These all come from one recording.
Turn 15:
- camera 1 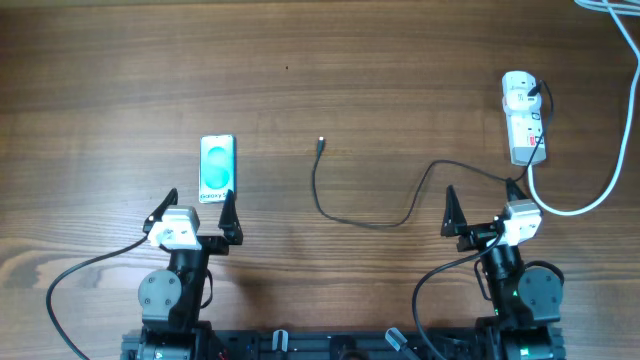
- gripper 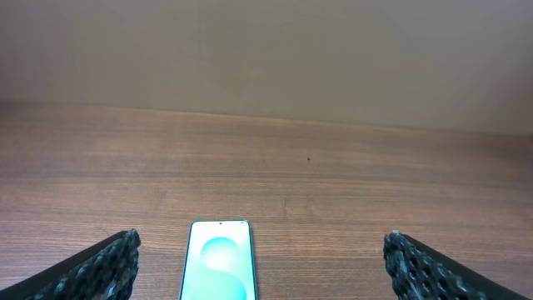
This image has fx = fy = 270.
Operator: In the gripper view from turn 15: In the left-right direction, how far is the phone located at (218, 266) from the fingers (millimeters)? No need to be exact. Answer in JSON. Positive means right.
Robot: {"right_mm": -48}
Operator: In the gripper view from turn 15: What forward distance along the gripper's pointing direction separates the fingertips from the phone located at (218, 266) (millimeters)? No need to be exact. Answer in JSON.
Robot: {"estimate_mm": 120}
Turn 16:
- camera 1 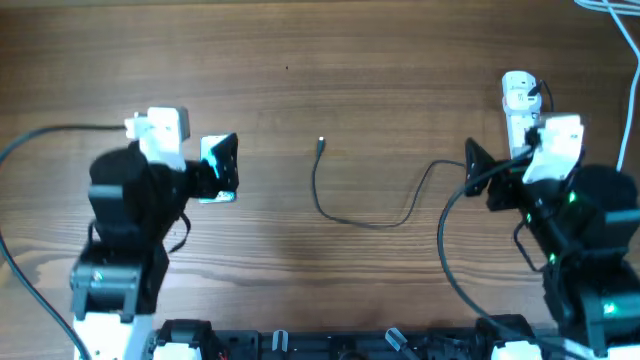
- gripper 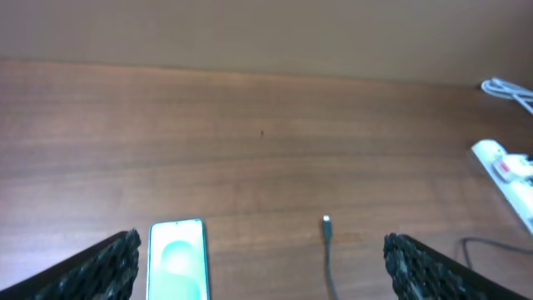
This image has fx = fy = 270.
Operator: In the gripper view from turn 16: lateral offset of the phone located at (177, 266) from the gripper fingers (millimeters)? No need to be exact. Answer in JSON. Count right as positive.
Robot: {"right_mm": -111}
